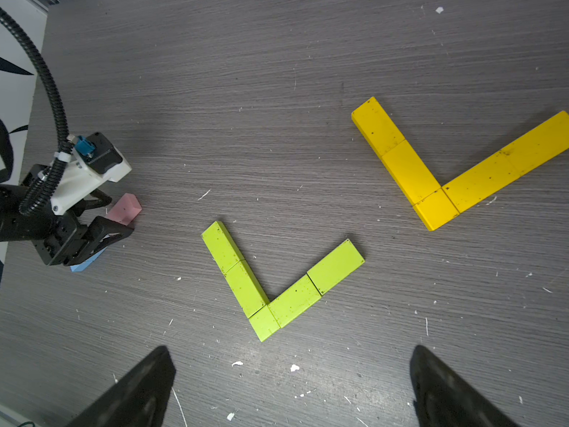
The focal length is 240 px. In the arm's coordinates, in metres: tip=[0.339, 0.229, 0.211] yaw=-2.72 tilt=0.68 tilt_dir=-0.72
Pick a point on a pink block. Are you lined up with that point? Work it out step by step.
Pink block: at (126, 208)
Where the gripper would land if lowered straight down: (353, 290)
Offset right in the picture: about -0.342 m
Offset up in the picture: about 0.102 m
Picture right, in the arm's axes = (cos(yaw), sin(yaw)) = (cos(-2.72), sin(-2.72)) = (-0.912, -0.409)
Picture up, in the arm's axes = (-sin(yaw), cos(yaw)) = (0.409, -0.912)
Move = offset right * picture right + offset up * picture up = -0.342 * (-0.912, -0.409) + 0.102 * (0.409, -0.912) = (0.354, 0.047) m
Goal = tip + move = (0.339, 0.229) + (0.354, 0.047) = (0.693, 0.276) m
Distance to move = sqrt(0.354^2 + 0.047^2) = 0.357 m
Lined up (within 0.02 m)? 0.357 >= 0.02, so no
